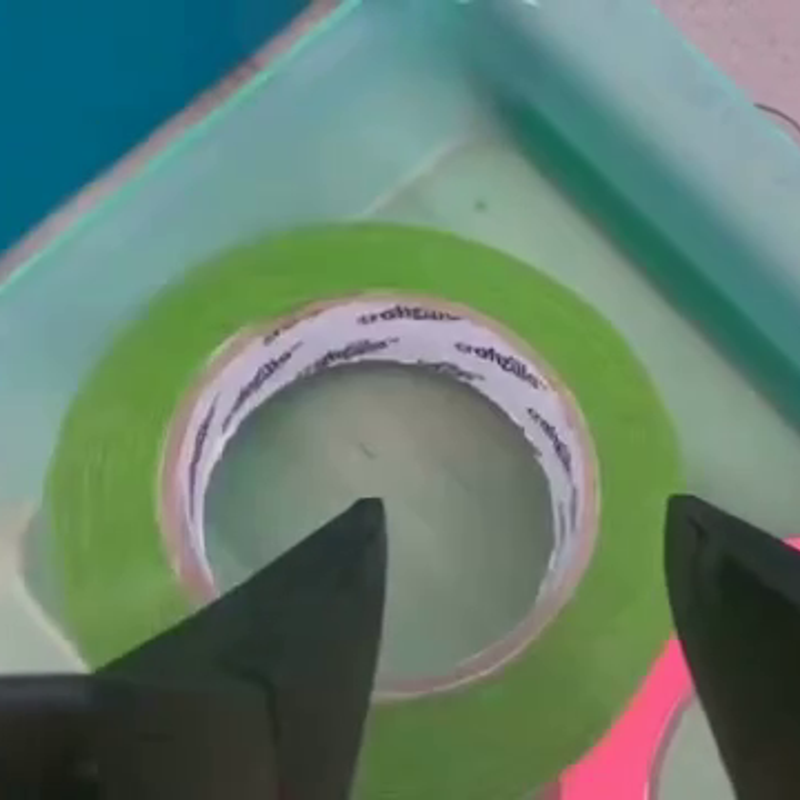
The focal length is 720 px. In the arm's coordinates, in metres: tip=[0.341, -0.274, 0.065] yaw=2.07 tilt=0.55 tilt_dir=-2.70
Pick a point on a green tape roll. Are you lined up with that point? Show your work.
Green tape roll: pixel (114, 490)
Where the gripper would land: (496, 533)
Gap right in the image ≈ -0.075 m
Gap up in the image ≈ 0.008 m
Image right, in the arm's axes = (cos(yaw), sin(yaw)) = (cos(2.07), sin(2.07)) = (-0.479, 0.878)
Image up, in the arm's axes = (-sin(yaw), cos(yaw)) = (-0.878, -0.479)
Move = gap right * image right + gap up * image up = -0.075 * (-0.479, 0.878) + 0.008 * (-0.878, -0.479) = (0.029, -0.070) m
Target = tip + move = (0.341, -0.274) + (0.029, -0.070) = (0.370, -0.344) m
Length of the move = sqrt(0.029^2 + (-0.070)^2) = 0.076 m
Lined up (within 0.02 m)? 0.076 >= 0.02, so no
